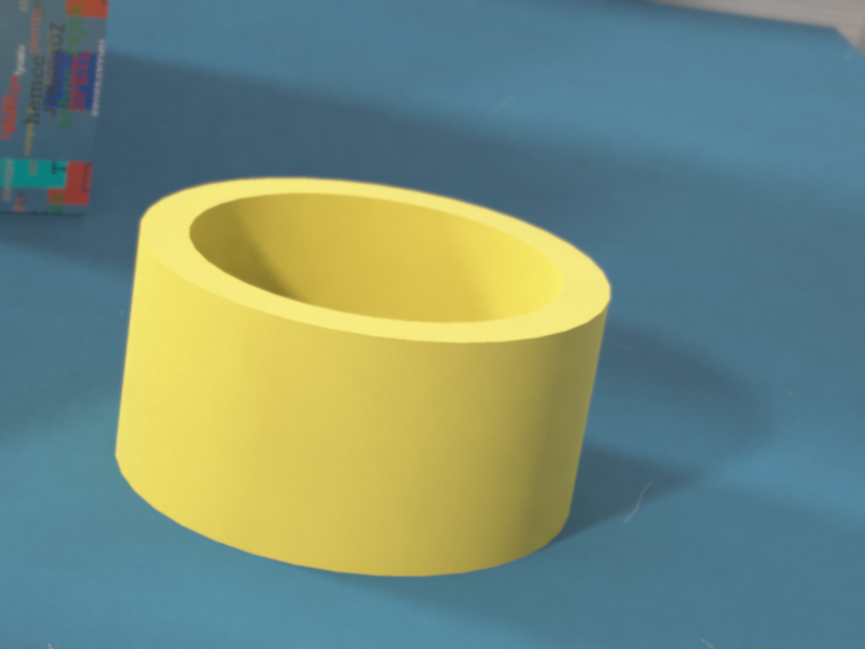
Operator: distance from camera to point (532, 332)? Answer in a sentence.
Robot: The range from the camera to point (532, 332) is 418 mm.
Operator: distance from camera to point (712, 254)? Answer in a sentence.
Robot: The range from the camera to point (712, 254) is 647 mm.
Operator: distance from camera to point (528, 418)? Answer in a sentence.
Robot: The range from the camera to point (528, 418) is 422 mm.
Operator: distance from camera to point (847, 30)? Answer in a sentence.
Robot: The range from the camera to point (847, 30) is 1004 mm.
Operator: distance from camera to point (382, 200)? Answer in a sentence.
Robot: The range from the camera to point (382, 200) is 483 mm.
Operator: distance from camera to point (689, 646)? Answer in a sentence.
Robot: The range from the camera to point (689, 646) is 412 mm.
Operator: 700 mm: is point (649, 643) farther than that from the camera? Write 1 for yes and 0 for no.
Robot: 0
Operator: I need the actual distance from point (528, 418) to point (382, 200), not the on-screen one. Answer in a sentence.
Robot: The estimated distance from point (382, 200) to point (528, 418) is 81 mm.
